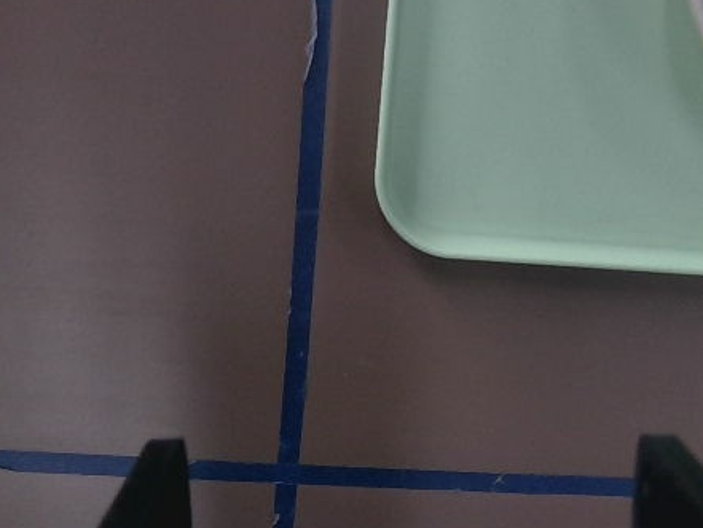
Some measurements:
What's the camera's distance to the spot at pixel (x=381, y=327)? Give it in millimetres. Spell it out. Three hundred thirty millimetres.
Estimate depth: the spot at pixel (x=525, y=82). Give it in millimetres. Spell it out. Three hundred seventeen millimetres.
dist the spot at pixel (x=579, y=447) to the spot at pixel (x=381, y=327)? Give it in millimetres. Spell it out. One hundred twelve millimetres.
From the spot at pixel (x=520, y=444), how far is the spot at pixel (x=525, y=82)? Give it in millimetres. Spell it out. One hundred sixty-four millimetres.
